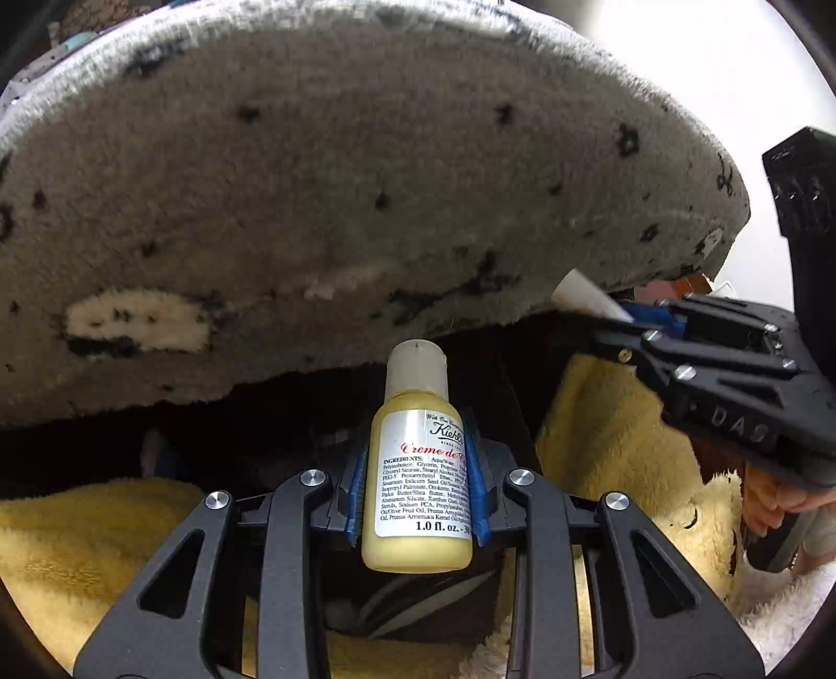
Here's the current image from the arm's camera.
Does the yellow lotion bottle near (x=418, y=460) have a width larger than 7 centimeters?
no
